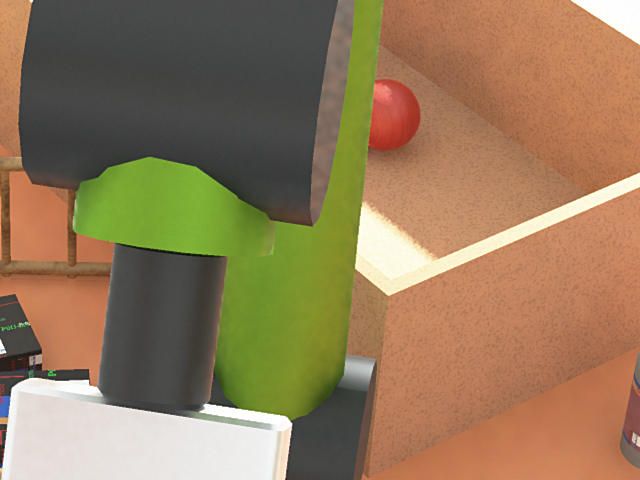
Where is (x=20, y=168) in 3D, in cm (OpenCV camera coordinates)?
(-23.2, -5.5, 174.5)

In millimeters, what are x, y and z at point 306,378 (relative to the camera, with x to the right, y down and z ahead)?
(-8, 85, 1388)

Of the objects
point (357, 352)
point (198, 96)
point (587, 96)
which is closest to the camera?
point (198, 96)

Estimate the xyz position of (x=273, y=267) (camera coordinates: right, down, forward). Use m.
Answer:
(-0.028, 0.016, 1.341)

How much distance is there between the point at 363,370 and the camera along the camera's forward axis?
1.429m

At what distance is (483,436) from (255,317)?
15.06 inches

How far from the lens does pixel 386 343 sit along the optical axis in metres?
1.575

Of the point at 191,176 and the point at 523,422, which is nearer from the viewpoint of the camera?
the point at 191,176

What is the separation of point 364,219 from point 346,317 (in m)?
0.515

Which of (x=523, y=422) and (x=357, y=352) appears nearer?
(x=357, y=352)

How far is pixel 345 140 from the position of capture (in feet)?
4.274

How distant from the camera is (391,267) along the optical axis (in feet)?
6.074

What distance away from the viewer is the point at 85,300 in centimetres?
179.3

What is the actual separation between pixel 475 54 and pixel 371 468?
0.512m

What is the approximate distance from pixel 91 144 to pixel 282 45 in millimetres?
87

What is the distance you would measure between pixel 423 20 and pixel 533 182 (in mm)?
203

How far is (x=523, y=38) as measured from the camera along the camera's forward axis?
195.8 cm

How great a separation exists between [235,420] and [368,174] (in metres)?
1.042

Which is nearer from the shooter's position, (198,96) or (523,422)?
(198,96)

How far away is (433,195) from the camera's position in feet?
6.359

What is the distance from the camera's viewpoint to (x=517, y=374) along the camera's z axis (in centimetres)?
170.4

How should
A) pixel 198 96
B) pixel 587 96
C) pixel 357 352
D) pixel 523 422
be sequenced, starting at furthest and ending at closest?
pixel 587 96
pixel 523 422
pixel 357 352
pixel 198 96

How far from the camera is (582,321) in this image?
5.652 feet
